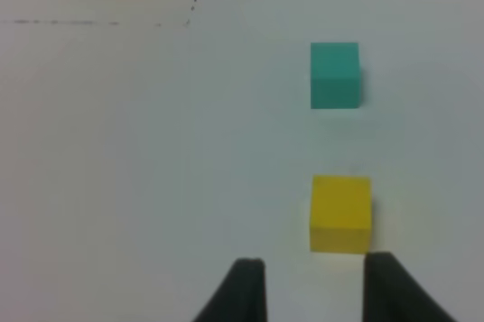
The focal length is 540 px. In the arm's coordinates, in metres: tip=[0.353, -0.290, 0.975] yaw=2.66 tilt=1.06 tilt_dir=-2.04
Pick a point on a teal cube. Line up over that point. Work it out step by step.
Teal cube: at (334, 75)
Going straight down, the gripper lands: below the image
Gap right in the image ≈ 0.029 m
Gap up in the image ≈ 0.249 m
Image right, in the arm's axes = (cos(yaw), sin(yaw)) = (cos(2.66), sin(2.66)) = (-0.886, 0.463)
Image up, in the arm's axes = (-sin(yaw), cos(yaw)) = (-0.463, -0.886)
Move = gap right · image right + gap up · image up = 0.029 · (-0.886, 0.463) + 0.249 · (-0.463, -0.886) = (-0.141, -0.207) m
Goal = tip + move = (0.353, -0.290) + (-0.141, -0.207) = (0.212, -0.497) m
Distance to move = √((-0.141)² + (-0.207)²) = 0.250 m
Lined up before moving (within 0.02 m)? 0.250 ≥ 0.02, so no
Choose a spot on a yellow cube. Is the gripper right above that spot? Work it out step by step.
Yellow cube: at (340, 213)
Going straight down, the gripper lands: below the image
Gap right in the image ≈ 0.025 m
Gap up in the image ≈ 0.131 m
Image right, in the arm's axes = (cos(yaw), sin(yaw)) = (cos(2.66), sin(2.66)) = (-0.886, 0.463)
Image up, in the arm's axes = (-sin(yaw), cos(yaw)) = (-0.463, -0.886)
Move = gap right · image right + gap up · image up = 0.025 · (-0.886, 0.463) + 0.131 · (-0.463, -0.886) = (-0.083, -0.104) m
Goal = tip + move = (0.353, -0.290) + (-0.083, -0.104) = (0.270, -0.394) m
Distance to move = √((-0.083)² + (-0.104)²) = 0.133 m
Lined up (within 0.02 m)? 0.133 ≥ 0.02, so no
